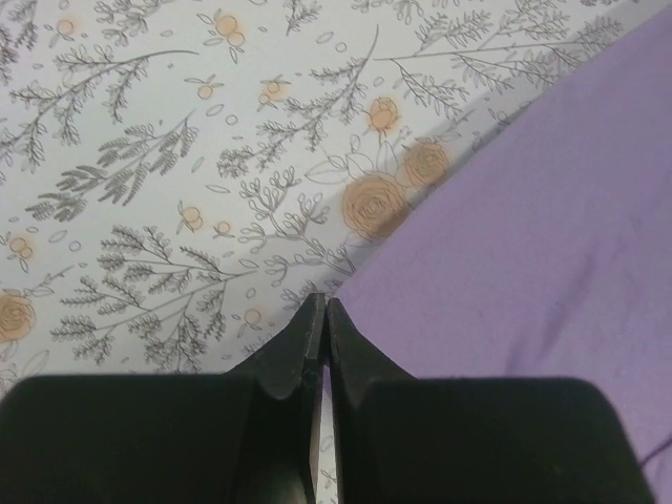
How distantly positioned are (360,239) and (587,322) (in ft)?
0.49

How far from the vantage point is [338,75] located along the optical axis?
0.25 meters

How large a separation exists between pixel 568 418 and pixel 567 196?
25.9 centimetres

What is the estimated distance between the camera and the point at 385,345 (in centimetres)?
24.2

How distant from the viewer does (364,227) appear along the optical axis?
0.804 feet

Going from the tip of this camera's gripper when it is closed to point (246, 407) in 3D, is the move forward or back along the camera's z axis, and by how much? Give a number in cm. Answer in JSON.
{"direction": "back", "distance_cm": 11.7}

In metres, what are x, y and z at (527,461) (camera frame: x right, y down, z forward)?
(0.014, 0.015, 0.029)

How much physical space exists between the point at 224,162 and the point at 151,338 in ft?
0.36

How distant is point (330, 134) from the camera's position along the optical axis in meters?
0.24

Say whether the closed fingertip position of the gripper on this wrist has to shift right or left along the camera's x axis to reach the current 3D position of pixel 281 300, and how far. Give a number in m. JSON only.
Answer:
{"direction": "left", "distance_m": 0.025}

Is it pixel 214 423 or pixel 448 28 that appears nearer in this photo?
pixel 214 423

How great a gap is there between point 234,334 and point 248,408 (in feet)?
0.70

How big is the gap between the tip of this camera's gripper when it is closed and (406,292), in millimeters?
105

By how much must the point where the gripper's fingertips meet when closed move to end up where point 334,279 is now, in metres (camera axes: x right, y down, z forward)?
(0.005, -0.004, 0.094)

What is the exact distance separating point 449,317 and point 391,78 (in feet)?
0.48

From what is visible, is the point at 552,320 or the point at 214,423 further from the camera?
the point at 552,320

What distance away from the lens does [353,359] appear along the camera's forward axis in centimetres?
8.8

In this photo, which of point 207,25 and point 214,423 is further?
point 207,25

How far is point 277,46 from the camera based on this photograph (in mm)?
245

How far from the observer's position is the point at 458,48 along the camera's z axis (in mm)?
250

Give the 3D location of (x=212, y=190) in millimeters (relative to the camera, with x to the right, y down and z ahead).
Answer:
(-67, -38, 241)

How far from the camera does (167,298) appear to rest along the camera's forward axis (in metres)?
0.24

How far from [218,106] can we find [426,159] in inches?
5.02

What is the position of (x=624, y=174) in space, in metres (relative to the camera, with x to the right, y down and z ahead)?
(0.185, -0.050, 0.253)

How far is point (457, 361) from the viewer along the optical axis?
0.24m
